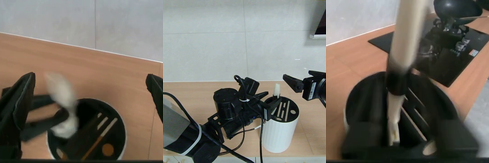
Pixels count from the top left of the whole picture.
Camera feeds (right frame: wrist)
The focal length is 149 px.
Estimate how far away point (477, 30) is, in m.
0.94
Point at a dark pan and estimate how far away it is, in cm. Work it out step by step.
Pixel: (457, 9)
Opposite edges: (435, 12), (481, 12)
Span in the image = 481 - 435 = 46 px
Physical span ≈ 25.9 cm
Depth = focal length × physical span / span in the image = 149 × 25.9 / 46 = 83.9 cm
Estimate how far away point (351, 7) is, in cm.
64.3
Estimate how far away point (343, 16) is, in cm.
63.1
